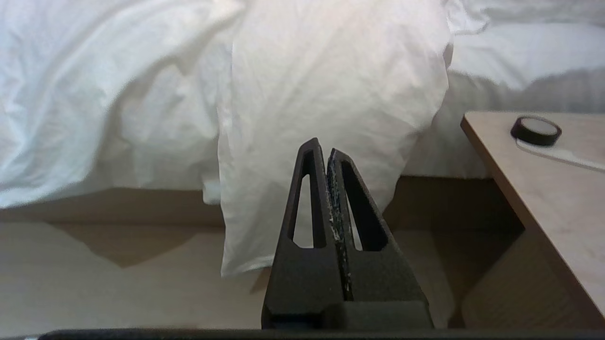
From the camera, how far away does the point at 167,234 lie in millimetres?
844

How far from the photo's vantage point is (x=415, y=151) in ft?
1.833

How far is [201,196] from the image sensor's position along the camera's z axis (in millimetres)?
773

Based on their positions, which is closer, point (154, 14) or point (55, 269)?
point (154, 14)

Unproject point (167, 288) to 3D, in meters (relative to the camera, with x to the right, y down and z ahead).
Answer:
(-0.336, 0.287, 0.742)

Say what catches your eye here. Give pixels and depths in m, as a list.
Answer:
- hanging duvet (331, 85): 0.411 m
- wooden bedside table (544, 160): 0.388 m

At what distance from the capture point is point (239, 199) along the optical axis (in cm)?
44.6

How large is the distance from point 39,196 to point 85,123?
4.99 inches

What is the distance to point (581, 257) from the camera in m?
0.284

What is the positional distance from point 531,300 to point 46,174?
0.764 m

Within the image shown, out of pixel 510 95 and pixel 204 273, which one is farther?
pixel 204 273

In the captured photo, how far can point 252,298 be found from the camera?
733 mm

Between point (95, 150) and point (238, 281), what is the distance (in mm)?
464

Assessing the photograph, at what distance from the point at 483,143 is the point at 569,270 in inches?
7.44

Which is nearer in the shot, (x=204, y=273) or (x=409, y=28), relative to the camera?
(x=409, y=28)

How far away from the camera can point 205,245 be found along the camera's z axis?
0.825m

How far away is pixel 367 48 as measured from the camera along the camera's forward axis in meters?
0.421

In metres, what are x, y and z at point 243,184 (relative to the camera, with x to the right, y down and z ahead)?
(-0.087, 0.018, 0.433)
